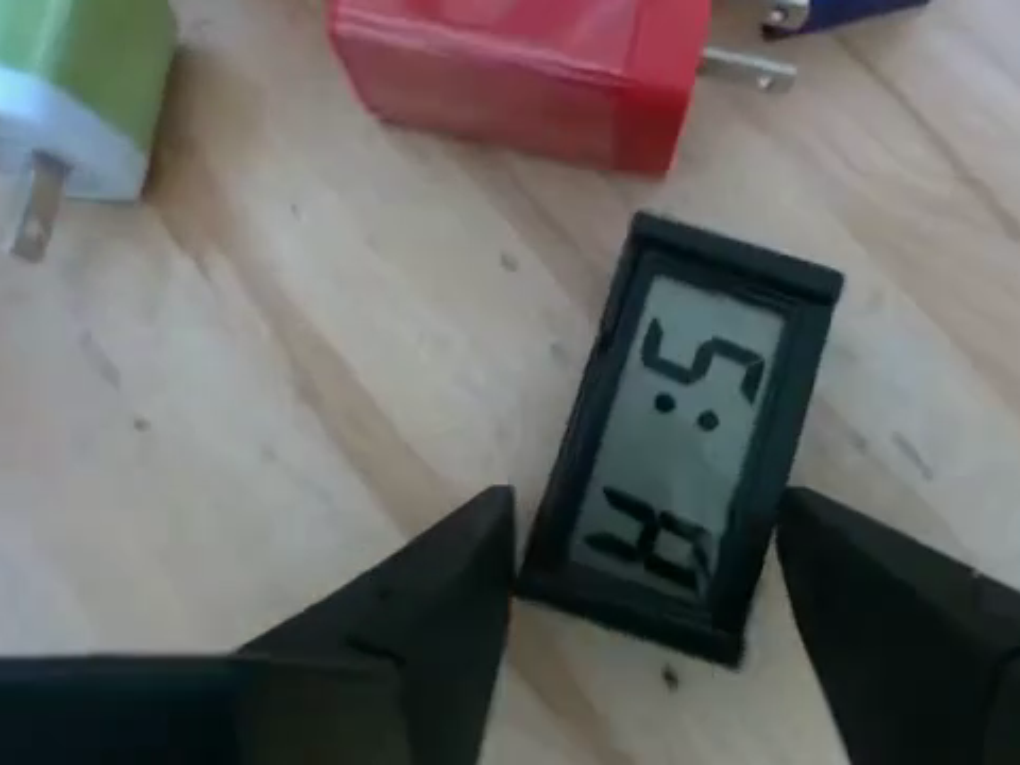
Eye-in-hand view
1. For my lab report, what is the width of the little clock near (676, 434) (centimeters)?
3.3 cm
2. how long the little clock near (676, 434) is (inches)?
2.3 in
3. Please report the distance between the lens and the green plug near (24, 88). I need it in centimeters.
9.7 cm
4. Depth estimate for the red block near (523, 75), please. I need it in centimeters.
10.1 cm
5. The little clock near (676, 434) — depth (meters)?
0.104 m
